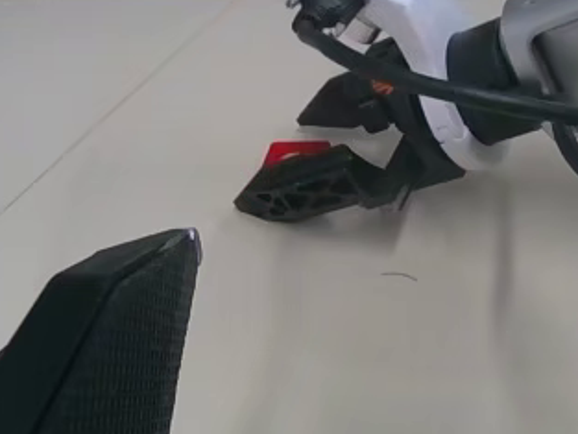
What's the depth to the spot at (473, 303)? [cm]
28.5
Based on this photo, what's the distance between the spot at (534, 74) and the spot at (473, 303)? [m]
0.092
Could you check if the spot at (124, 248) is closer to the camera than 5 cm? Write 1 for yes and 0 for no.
0
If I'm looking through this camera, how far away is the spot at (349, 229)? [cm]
33.5
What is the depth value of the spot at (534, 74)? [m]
0.255
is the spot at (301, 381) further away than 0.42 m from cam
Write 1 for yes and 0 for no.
0
